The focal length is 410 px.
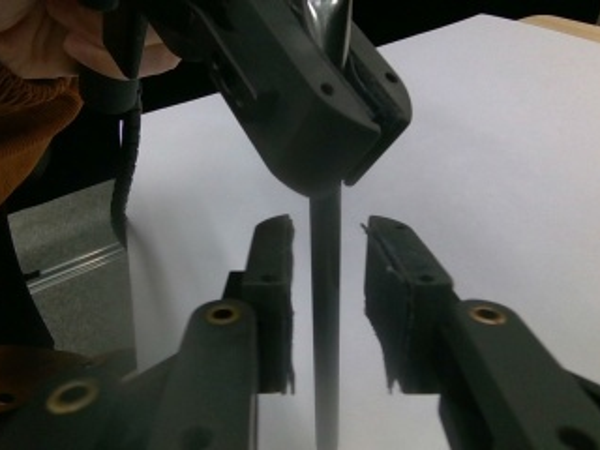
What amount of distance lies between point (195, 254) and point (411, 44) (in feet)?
1.290

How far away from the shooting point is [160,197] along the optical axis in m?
0.333

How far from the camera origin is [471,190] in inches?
11.20

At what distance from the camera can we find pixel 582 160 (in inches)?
11.45

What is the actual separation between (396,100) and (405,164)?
0.806 ft

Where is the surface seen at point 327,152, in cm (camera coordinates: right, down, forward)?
(0.5, -1.4, 7.8)

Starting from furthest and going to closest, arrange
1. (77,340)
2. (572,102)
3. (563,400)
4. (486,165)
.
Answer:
(77,340) > (572,102) > (486,165) > (563,400)

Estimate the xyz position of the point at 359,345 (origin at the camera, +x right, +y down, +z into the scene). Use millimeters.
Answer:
(30, 62, 209)

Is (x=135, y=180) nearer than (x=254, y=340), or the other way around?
(x=254, y=340)

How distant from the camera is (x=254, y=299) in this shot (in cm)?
7.9

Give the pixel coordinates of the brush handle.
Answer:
[327, 310]

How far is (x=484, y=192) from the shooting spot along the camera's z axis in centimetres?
28.1

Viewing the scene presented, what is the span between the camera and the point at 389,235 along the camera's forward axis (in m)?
0.095

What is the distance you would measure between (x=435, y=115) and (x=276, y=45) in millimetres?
328

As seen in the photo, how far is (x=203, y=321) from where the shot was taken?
7.1 centimetres

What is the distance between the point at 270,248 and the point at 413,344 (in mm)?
36

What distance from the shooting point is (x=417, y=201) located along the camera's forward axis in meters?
0.284

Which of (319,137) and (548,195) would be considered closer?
(319,137)
